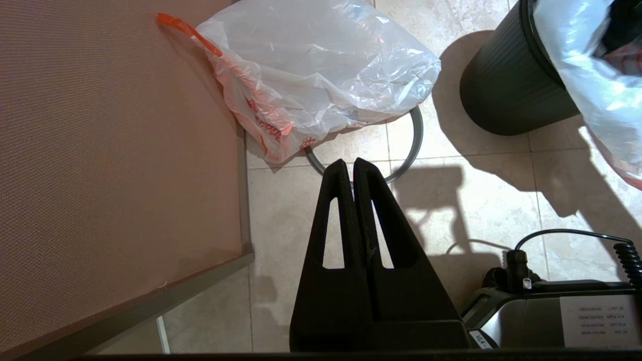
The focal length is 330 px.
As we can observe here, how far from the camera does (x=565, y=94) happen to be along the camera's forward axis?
1.442ft

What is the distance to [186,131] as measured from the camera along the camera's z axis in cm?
43.6

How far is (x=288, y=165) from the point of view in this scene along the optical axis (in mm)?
700

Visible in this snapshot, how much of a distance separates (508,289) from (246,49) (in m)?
0.500

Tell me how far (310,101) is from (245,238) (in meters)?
0.292

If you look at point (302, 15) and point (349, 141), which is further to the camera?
point (349, 141)

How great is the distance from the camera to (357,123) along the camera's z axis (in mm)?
666

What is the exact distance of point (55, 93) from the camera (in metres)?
0.243

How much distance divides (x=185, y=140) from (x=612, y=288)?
0.585 m

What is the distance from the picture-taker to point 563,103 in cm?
46.6

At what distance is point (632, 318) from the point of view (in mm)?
404

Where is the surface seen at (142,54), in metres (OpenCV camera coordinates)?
(-0.182, -0.133, 0.342)

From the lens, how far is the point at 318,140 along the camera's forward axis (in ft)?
2.129

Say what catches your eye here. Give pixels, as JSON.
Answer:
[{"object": "ring", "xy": [414, 146]}]

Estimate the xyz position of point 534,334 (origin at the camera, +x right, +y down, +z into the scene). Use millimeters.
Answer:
(274, 192, 406)

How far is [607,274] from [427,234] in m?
0.379

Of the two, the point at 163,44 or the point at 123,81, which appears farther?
the point at 163,44
